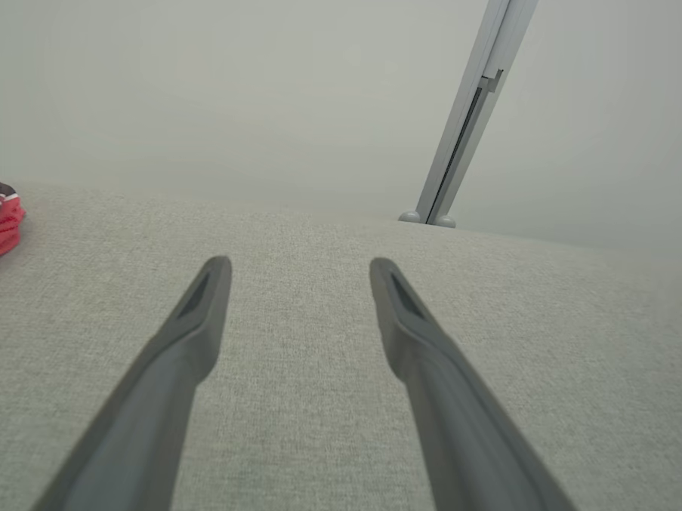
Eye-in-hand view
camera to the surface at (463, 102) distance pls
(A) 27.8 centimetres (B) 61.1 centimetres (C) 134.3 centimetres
(B) 61.1 centimetres
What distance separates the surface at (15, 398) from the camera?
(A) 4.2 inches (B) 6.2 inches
(B) 6.2 inches
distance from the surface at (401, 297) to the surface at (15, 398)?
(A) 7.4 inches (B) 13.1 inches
(A) 7.4 inches
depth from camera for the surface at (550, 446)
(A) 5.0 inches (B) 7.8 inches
(B) 7.8 inches
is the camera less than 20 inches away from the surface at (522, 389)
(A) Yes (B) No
(A) Yes
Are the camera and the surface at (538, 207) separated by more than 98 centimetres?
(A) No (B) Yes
(A) No
